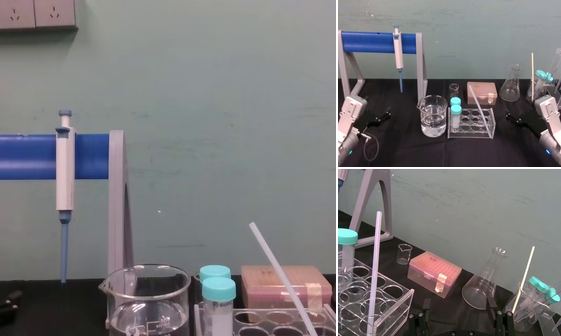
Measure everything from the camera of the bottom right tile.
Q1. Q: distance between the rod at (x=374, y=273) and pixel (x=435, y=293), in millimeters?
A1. Around 182 millimeters.

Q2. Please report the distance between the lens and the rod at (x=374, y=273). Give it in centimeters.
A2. It's about 18.0 centimeters away.

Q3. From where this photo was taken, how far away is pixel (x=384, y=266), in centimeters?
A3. 36.7 centimeters.

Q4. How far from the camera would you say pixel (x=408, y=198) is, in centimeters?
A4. Around 76.0 centimeters.

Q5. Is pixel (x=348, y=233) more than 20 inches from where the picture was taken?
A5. No

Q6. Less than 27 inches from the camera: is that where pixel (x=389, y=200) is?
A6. Yes

